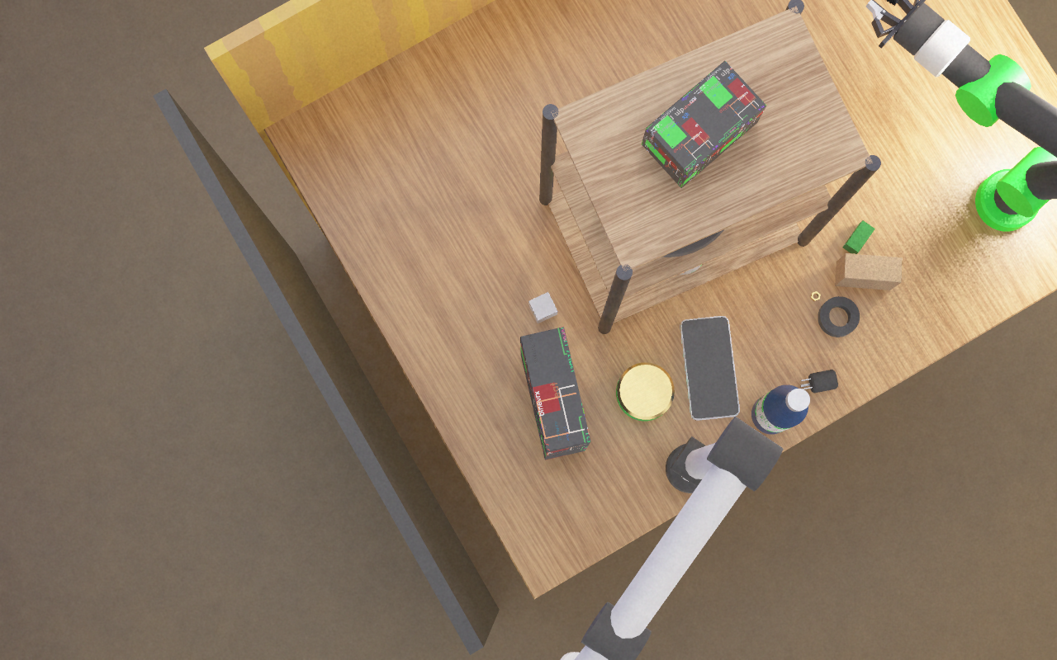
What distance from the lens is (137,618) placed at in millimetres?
3083

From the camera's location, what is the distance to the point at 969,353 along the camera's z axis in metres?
3.162

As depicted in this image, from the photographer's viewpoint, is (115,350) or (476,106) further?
(115,350)

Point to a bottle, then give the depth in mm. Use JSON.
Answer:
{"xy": [780, 409], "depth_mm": 2098}

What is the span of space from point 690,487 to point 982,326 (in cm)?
51.0

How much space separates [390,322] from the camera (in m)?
2.289

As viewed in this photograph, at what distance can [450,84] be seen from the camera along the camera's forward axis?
2.342 meters

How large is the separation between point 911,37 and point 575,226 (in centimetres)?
55.6

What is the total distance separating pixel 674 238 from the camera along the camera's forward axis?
6.002 ft

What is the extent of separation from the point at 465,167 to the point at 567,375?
429 millimetres

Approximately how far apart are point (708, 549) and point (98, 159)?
1.514 meters

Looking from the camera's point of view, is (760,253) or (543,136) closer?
(543,136)

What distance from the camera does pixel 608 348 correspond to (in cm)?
228.4

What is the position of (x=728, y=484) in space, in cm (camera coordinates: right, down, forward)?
(21.1, 16.3, 160.4)

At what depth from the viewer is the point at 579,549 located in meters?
2.242

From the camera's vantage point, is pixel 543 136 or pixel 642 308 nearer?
pixel 543 136

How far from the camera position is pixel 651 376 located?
7.360 feet

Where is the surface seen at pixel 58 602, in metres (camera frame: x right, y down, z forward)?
(-0.954, 0.554, 3.087)
